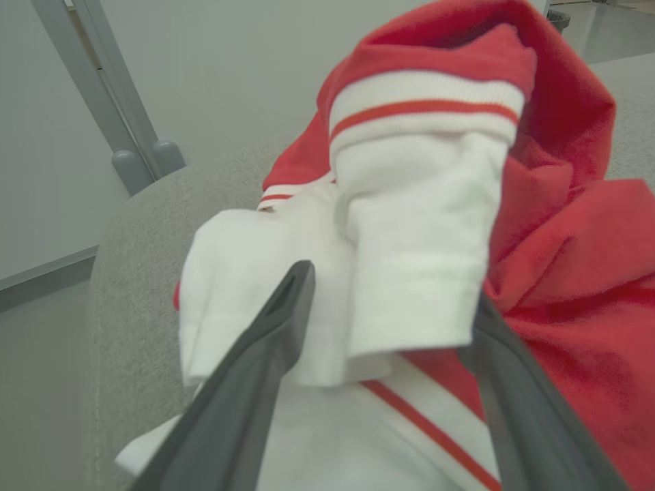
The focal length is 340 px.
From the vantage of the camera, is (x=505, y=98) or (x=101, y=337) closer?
(x=505, y=98)

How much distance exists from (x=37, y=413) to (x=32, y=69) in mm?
503

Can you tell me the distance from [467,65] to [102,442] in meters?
0.219

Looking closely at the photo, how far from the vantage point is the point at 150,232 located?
10.25 inches

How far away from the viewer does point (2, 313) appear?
0.690 meters

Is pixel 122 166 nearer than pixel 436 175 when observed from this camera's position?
No

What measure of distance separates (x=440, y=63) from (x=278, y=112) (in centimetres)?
63.9

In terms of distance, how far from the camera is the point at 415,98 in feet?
0.299

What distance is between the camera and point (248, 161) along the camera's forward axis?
303mm

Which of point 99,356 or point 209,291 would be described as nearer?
point 209,291

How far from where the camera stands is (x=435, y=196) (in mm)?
84

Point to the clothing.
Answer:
(544, 239)

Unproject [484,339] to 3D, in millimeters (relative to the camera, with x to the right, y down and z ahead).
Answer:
(36, 22, 74)

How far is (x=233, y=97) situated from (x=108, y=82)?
0.189 meters

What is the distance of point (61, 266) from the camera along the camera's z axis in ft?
2.206

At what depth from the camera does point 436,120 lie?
88mm

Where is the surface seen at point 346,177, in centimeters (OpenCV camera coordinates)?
(0.6, -2.0, 9.9)

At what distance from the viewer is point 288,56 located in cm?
62.5
